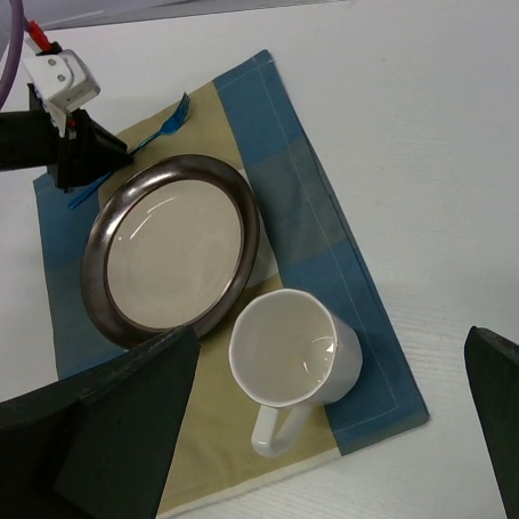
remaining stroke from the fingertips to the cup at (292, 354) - 5 in
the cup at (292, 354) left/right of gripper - Left
